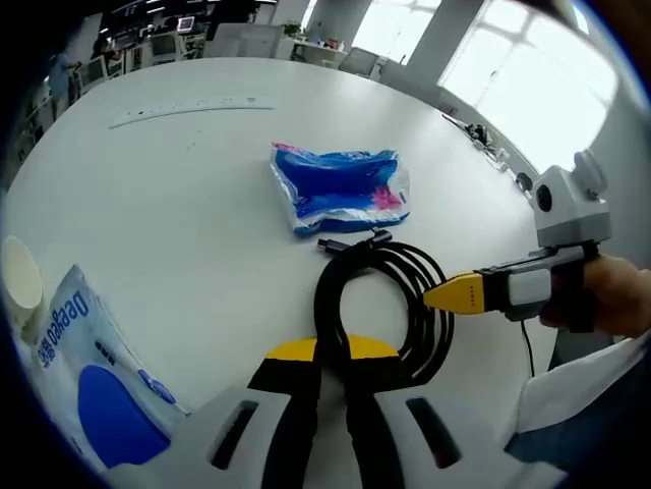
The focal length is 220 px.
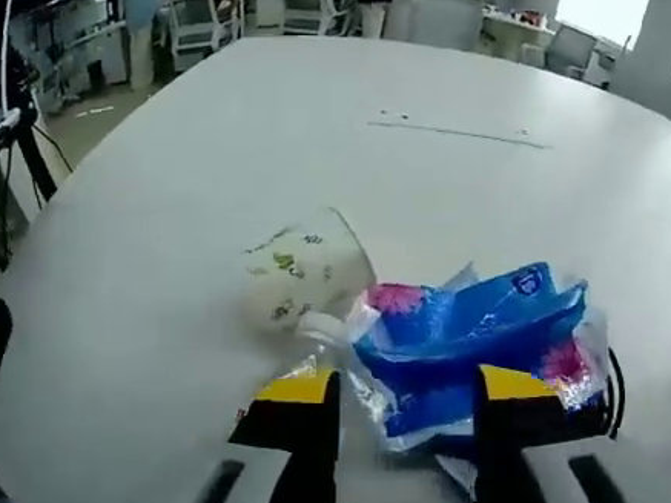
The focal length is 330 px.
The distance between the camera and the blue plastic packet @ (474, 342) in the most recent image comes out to 6 in.
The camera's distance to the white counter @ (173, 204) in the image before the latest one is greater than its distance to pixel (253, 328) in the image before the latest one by 1 in.
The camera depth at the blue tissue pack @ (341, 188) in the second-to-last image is 8 in.
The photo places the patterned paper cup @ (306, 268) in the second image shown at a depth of 7 in.
